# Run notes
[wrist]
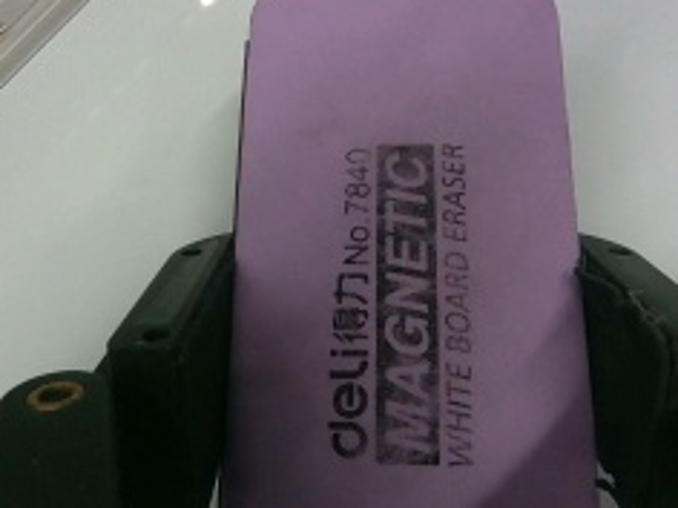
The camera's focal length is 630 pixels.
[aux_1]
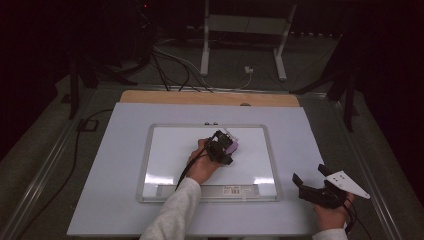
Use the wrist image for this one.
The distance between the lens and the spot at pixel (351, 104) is 9 centimeters.
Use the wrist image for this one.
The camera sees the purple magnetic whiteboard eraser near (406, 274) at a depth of 8 centimeters.
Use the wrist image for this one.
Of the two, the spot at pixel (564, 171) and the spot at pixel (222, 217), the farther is the spot at pixel (222, 217).
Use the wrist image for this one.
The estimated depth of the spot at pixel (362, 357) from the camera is 8 centimeters.
